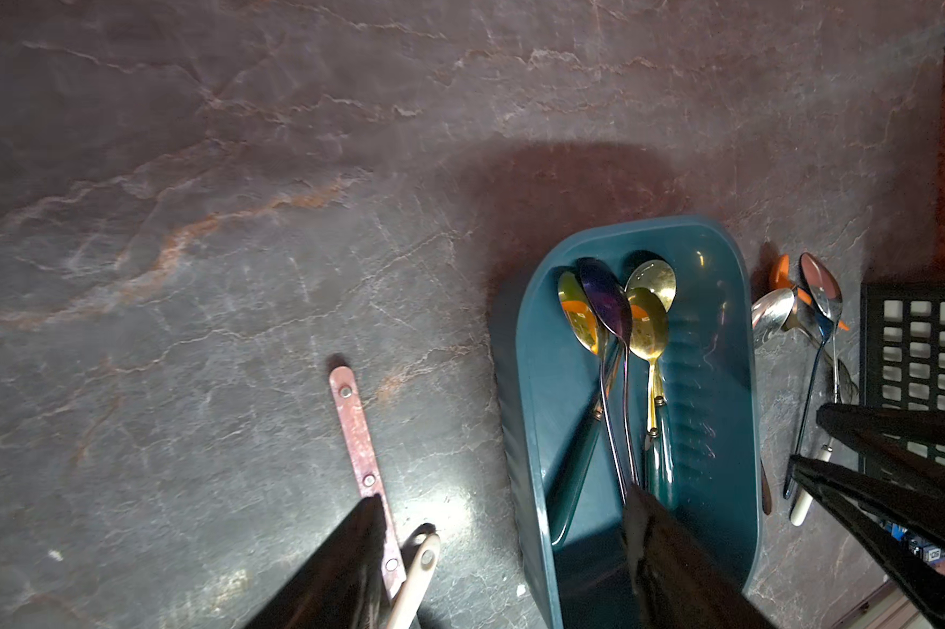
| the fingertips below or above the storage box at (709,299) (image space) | Below |
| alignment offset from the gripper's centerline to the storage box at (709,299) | Right: 140 mm, then down: 20 mm |
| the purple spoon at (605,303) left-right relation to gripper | Right |
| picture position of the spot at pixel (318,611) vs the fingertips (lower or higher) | Lower |
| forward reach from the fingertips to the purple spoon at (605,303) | 152 mm |
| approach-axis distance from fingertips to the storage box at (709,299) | 162 mm |
